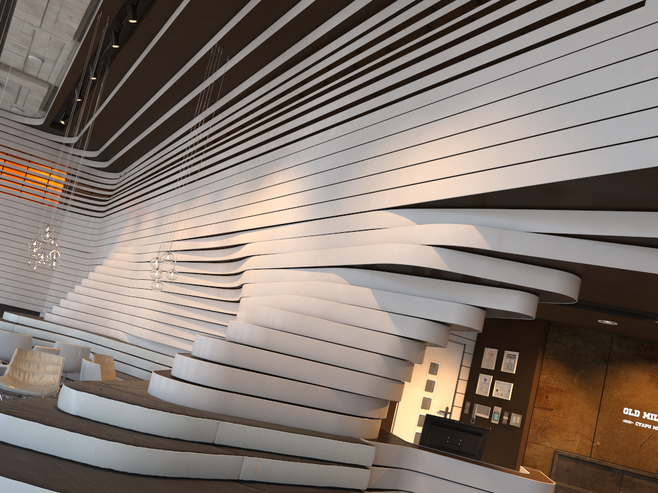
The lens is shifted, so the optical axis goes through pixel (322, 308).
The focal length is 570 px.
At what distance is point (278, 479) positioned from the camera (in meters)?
3.94

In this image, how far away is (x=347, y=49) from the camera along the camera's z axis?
6.41m

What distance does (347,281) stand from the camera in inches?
203

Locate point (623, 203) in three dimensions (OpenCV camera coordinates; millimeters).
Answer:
(1944, -671, 3656)

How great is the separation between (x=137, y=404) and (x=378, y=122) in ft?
11.3

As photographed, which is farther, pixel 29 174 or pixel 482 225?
pixel 29 174

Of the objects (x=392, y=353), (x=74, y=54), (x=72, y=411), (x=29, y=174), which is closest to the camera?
(x=72, y=411)

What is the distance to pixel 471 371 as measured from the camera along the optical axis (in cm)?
748

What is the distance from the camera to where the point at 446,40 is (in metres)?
4.83

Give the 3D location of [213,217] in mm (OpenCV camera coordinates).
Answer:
(-1652, -1358, 8557)

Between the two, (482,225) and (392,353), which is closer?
(482,225)

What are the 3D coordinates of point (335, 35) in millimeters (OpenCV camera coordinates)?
(158, -3232, 6723)

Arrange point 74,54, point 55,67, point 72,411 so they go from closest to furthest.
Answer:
point 72,411, point 74,54, point 55,67

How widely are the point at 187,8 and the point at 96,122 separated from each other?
6921mm

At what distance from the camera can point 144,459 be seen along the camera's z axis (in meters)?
3.36

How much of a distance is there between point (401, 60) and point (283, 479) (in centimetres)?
392

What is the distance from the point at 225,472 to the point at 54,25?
9.43 metres

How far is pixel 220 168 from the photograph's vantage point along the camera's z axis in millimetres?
8811

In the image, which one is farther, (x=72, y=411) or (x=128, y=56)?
(x=128, y=56)

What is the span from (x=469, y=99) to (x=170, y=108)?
830cm

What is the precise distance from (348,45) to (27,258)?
1308 cm

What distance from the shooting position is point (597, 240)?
12.9 feet

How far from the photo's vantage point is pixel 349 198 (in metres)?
5.49
